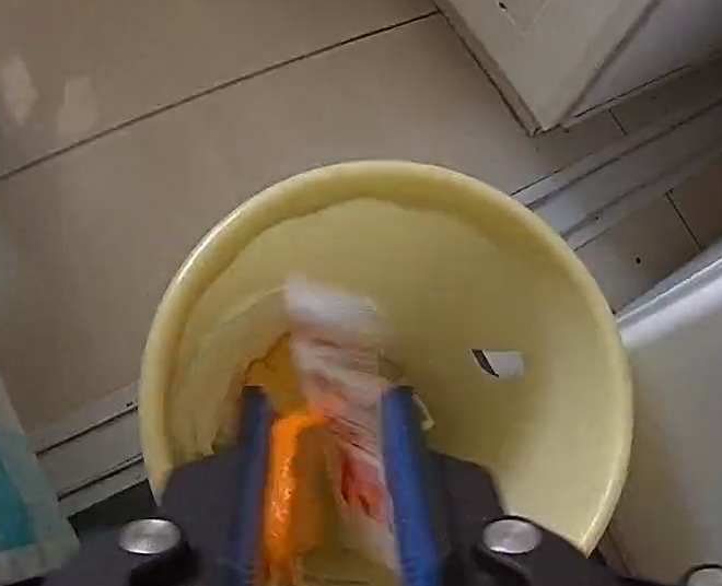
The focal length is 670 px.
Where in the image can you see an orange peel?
(287, 490)

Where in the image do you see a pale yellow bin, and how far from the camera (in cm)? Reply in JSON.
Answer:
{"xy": [555, 326], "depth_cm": 32.9}

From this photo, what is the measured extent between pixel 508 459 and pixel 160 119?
411 millimetres

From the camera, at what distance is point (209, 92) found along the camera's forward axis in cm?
58.6

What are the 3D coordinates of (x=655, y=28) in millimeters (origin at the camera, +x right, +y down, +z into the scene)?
(217, -187, 430)

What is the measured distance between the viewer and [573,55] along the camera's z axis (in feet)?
1.522

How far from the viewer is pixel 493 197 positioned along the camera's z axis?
30.4cm

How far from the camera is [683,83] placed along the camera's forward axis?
0.707 metres

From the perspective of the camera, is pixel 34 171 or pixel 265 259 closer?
pixel 265 259

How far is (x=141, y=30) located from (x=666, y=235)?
562 millimetres

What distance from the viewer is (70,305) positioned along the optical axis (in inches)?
19.92

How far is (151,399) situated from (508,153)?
46.9 centimetres

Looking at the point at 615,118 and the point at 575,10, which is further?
the point at 615,118

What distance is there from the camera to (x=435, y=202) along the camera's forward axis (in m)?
0.315

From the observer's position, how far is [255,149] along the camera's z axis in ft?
1.892

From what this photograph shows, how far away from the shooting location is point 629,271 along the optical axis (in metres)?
0.614

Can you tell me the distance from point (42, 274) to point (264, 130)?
0.232 meters

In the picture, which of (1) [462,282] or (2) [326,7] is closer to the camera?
(1) [462,282]

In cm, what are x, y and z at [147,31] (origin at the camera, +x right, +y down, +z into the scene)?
(-20.5, -25.1, 59.2)

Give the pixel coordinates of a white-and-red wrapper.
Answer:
(341,370)
